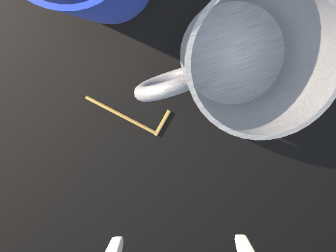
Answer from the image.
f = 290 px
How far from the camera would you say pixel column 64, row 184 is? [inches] Roughly 10.9in.
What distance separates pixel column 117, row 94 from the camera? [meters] Roughly 0.251m.
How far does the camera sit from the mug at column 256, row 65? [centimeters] Roughly 23.9cm.
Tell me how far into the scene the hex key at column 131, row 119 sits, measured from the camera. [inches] Roughly 10.0in.
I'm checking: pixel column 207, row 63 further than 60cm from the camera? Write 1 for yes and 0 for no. 0
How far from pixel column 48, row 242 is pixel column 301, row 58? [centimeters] Roughly 29.0cm.
